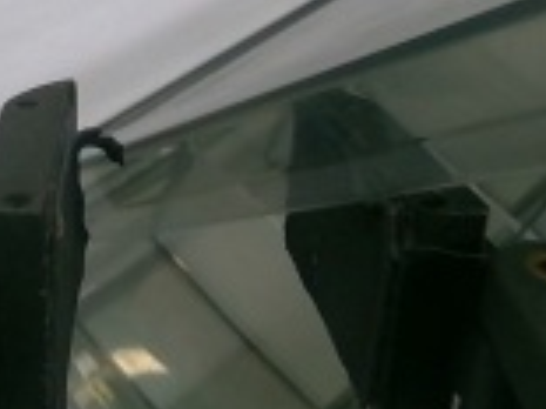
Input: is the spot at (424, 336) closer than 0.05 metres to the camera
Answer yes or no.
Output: No.
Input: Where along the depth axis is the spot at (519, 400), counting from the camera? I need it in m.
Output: Roughly 0.076 metres.
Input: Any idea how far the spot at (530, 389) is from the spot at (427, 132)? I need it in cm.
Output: Roughly 2.4 centimetres.
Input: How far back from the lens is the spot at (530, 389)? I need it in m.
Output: Roughly 0.075 metres.
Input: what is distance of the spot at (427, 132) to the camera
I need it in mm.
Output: Roughly 76 millimetres.
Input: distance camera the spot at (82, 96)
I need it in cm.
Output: Roughly 22.7 centimetres.
